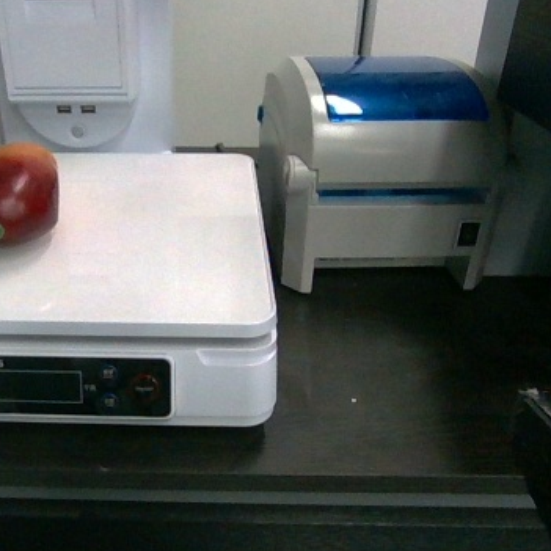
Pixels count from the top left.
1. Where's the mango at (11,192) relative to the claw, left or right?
Easy: left.
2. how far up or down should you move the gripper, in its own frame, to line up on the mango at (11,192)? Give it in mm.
It's 82 millimeters down.
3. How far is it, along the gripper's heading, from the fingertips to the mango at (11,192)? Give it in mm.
About 297 millimeters, forward only.
